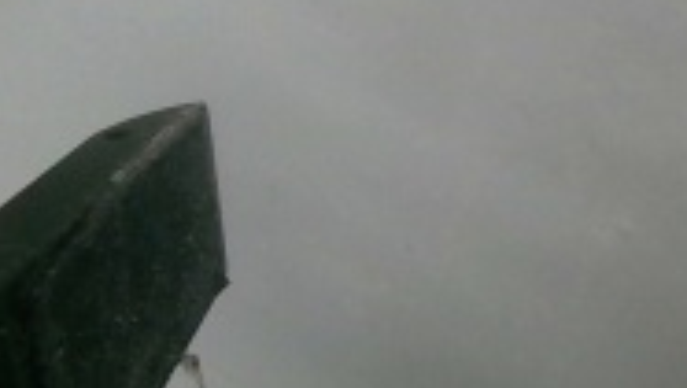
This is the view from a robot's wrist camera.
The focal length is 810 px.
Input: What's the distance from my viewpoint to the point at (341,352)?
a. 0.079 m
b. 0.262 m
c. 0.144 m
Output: c
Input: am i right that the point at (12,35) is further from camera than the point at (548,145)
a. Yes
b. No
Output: a
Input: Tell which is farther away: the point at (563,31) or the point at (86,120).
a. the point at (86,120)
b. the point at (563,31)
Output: a
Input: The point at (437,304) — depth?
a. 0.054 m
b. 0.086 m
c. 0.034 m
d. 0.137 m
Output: d
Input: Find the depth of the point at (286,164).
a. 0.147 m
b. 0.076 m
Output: a
